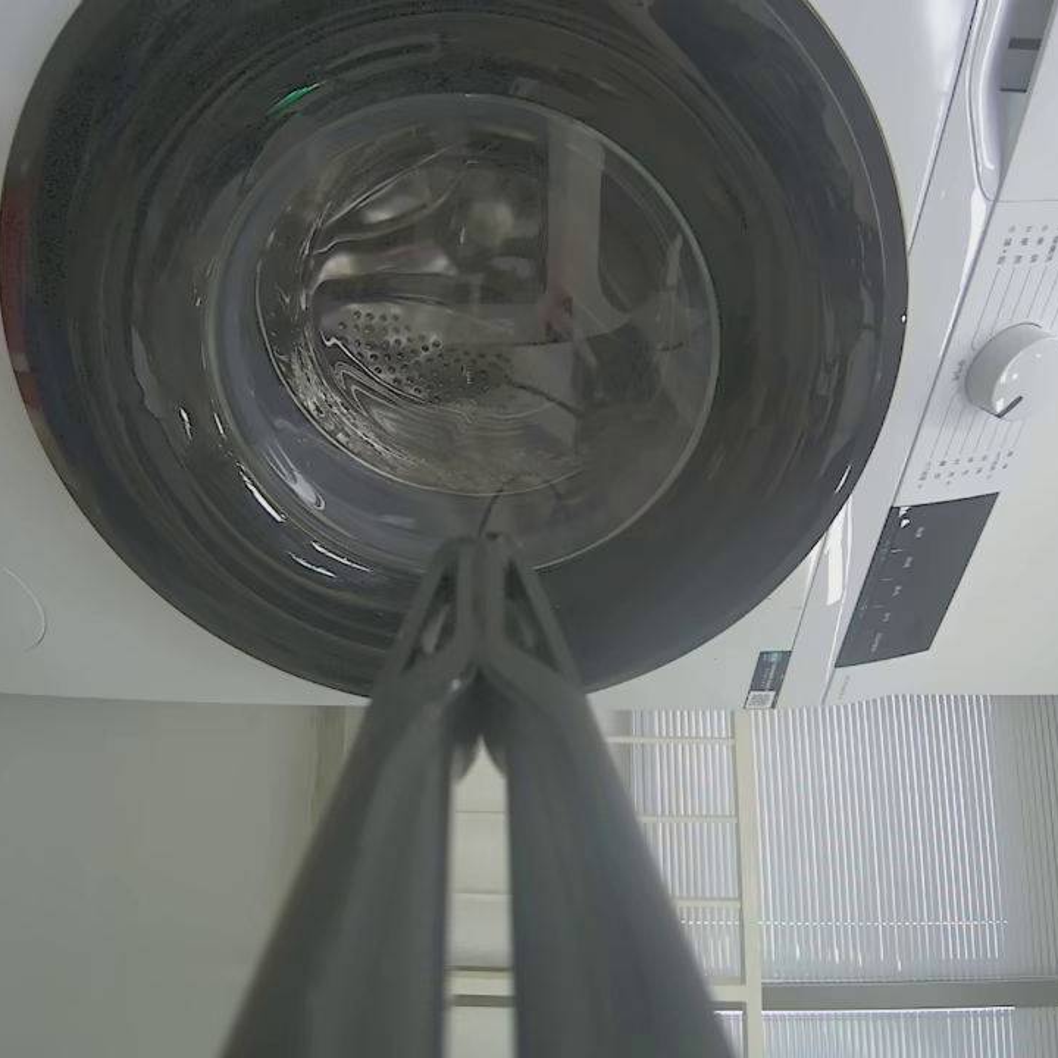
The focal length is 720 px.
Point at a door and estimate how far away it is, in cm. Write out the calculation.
Position in the image: (72, 340)
Edge pixels: (8, 347), (900, 347)
Size in the image = 900 − 8 = 892 px
Actual size ≈ 48.6 cm
Distance from the camera = focal length × actual size ÷ size in the image = 720 × 48.6 ÷ 892 = 39.2 cm
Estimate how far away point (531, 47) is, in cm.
33.4
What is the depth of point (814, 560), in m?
0.51
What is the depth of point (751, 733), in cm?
176.2
